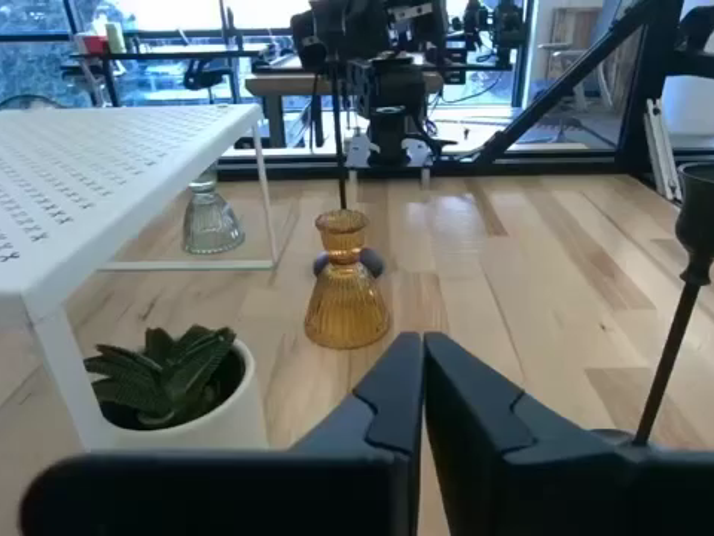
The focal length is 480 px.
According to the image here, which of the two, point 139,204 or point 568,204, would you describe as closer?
point 139,204

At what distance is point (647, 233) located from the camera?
53.6 cm

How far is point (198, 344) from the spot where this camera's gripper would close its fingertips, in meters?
0.150

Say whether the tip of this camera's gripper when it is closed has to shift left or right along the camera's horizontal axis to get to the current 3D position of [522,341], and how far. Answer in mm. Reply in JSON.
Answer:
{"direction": "right", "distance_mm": 115}

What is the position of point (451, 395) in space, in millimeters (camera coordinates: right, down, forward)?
(15, 21, 77)

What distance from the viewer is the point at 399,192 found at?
0.687m

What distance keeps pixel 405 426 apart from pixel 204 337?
186 millimetres

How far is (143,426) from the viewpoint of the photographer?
220mm

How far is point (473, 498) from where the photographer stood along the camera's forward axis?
6.7 cm

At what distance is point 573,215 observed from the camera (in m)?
0.590

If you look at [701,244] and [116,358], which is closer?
[701,244]

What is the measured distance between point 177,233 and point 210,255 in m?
0.084

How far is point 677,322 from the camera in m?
0.198

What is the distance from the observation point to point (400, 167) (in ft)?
2.407

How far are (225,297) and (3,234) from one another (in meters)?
0.261

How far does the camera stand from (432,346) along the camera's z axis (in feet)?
0.314

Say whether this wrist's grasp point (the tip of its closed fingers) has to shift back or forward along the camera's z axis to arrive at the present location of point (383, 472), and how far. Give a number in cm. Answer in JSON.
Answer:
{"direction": "back", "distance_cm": 7.4}

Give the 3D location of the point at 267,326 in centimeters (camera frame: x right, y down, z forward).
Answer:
(-7.4, 4.9, 40.3)

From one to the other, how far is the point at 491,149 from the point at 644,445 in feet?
1.879

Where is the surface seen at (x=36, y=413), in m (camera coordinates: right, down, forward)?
(-0.213, 0.096, 0.326)

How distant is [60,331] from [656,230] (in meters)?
0.586

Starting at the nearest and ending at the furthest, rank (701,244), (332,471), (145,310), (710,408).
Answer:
(332,471) → (701,244) → (710,408) → (145,310)

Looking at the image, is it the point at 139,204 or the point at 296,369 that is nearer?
the point at 139,204

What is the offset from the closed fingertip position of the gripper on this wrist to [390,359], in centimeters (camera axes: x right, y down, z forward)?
(-0.9, -0.3, -1.9)

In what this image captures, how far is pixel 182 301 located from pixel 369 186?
0.354 metres

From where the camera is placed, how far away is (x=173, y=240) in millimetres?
566

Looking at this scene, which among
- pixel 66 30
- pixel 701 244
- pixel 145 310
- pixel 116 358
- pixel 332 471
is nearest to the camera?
pixel 332 471
